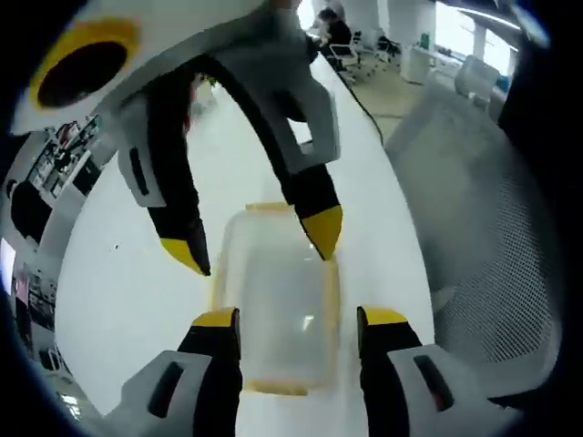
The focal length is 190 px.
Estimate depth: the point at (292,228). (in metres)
approximately 0.267m
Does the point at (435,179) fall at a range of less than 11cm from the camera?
no
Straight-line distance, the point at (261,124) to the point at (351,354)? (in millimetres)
approximately 228mm
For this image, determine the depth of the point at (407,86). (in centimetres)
approximately 218.0cm
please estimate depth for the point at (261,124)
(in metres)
approximately 0.066m
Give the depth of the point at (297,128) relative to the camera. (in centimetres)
approximately 40.1cm
